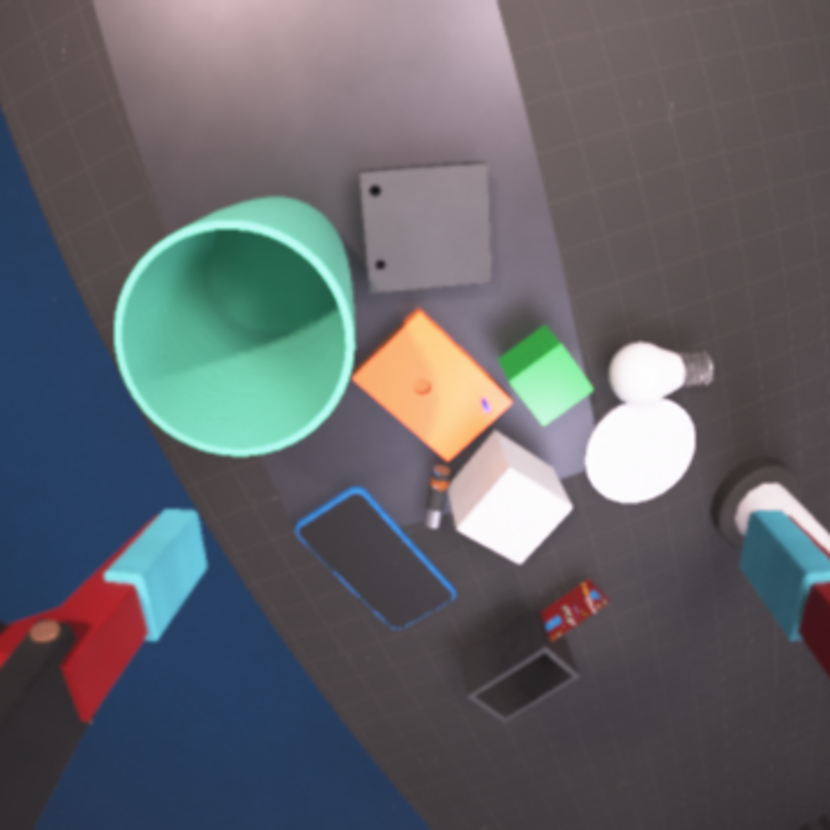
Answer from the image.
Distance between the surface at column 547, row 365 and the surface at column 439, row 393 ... 8.2 cm
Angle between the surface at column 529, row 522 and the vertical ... 90 degrees
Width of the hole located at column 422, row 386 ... 1.3 cm
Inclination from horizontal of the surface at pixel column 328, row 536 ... 0 degrees
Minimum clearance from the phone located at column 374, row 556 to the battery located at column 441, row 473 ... 2.1 cm
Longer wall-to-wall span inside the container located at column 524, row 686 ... 7.9 cm
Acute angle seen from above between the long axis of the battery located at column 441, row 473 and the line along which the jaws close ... 80 degrees
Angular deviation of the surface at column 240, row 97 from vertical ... 90 degrees
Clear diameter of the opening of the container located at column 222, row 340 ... 10.8 cm
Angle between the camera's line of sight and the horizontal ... 64 degrees
